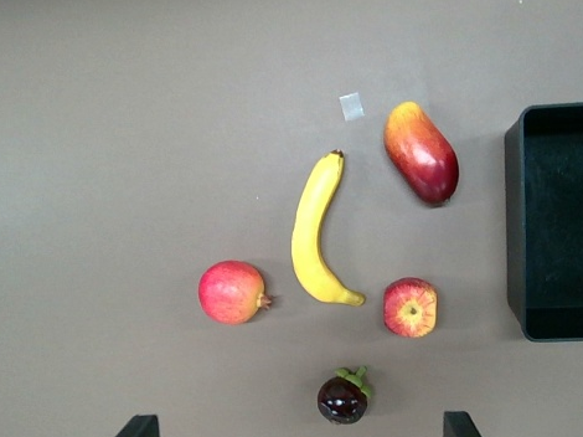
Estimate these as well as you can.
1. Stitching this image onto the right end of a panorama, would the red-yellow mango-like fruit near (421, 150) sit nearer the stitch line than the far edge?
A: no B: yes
A: no
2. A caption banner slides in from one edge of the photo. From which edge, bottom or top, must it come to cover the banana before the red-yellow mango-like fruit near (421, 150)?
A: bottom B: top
A: bottom
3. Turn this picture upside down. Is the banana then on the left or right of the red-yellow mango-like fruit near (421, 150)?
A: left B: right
B: right
